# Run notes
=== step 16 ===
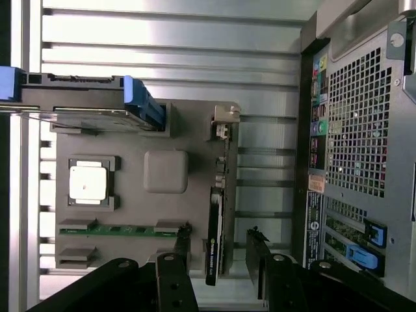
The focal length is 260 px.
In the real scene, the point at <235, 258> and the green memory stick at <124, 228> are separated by 0.142 metres, point to point.
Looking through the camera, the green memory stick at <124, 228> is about 0.299 metres away.
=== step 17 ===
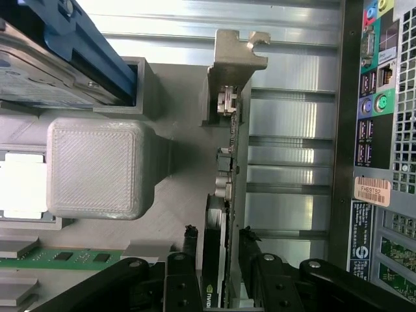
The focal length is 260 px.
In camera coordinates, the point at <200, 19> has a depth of 0.214 metres.
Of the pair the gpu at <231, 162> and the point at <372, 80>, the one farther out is the point at <372, 80>.
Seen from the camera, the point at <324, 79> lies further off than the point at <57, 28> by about 0.137 metres.
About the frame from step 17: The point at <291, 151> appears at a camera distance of 0.219 metres.
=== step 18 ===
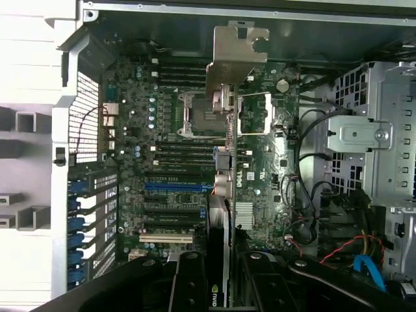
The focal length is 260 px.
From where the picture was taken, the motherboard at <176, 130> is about 0.407 metres away.
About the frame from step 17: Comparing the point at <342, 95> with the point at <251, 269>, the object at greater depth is the point at <342, 95>.
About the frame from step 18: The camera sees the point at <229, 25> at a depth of 0.289 metres.
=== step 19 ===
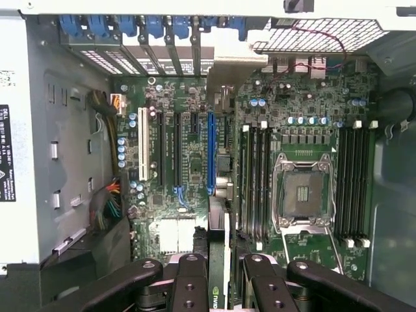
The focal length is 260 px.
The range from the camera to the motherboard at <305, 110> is 0.315 metres.
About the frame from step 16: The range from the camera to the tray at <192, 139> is 0.311 metres.
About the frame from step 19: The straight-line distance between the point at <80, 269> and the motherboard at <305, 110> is 0.289 metres.
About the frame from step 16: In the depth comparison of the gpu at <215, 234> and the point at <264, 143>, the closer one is the gpu at <215, 234>.
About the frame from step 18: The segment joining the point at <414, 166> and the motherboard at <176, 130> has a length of 0.337 metres.
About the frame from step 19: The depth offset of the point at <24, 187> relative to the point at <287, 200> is -0.152 metres.
